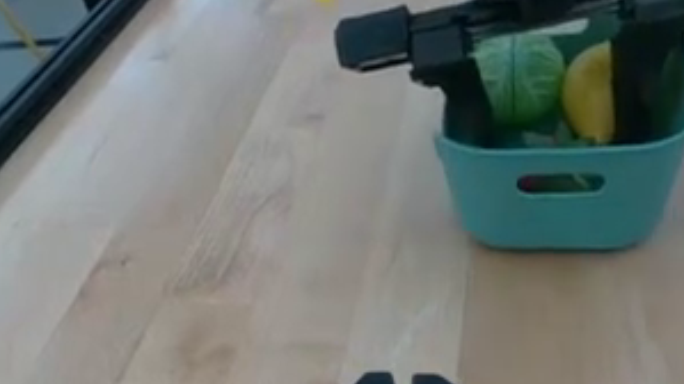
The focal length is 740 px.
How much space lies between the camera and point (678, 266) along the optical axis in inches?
12.30

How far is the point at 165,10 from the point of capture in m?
0.66

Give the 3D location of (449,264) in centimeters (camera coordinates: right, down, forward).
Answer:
(4.9, 3.3, 33.7)

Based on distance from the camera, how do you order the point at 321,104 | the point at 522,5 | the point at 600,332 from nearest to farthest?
1. the point at 600,332
2. the point at 522,5
3. the point at 321,104

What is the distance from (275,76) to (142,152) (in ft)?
0.35

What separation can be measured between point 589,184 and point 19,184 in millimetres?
338

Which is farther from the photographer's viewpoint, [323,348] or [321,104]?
[321,104]

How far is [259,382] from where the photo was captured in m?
0.30

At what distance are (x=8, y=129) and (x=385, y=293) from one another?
312mm

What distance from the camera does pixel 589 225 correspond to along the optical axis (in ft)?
1.02

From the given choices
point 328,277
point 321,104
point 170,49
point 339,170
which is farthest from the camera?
point 170,49

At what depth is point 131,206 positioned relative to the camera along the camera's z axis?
41.9 cm

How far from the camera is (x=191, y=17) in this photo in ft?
2.07

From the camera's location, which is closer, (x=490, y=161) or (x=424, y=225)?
(x=490, y=161)

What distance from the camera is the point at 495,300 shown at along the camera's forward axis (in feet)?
1.03

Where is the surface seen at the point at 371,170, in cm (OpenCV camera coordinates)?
(1.6, -1.1, 40.9)

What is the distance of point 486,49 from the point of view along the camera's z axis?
0.39 meters

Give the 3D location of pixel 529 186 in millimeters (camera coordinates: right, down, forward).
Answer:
(79, -2, 314)

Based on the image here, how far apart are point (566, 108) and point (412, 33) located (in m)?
0.09

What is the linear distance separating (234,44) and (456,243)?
293 mm

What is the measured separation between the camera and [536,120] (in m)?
0.38

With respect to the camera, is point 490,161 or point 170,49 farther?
point 170,49

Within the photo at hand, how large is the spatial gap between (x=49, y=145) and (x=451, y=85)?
0.947 feet
